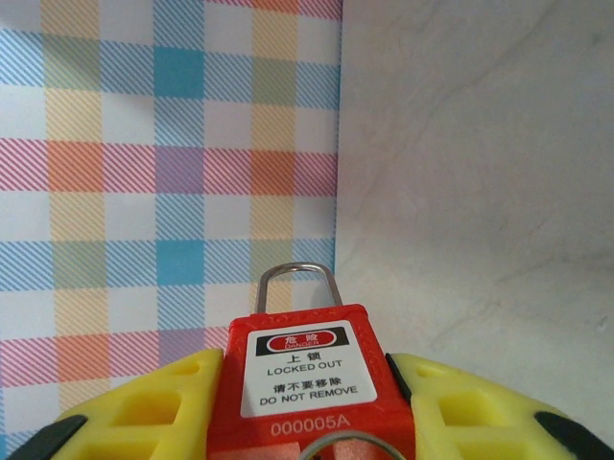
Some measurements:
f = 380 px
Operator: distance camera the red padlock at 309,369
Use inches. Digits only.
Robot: 3.2
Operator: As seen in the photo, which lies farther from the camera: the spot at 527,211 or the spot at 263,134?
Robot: spot at 263,134
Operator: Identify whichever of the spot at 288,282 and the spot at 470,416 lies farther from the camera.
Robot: spot at 288,282
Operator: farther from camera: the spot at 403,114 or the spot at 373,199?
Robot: spot at 373,199
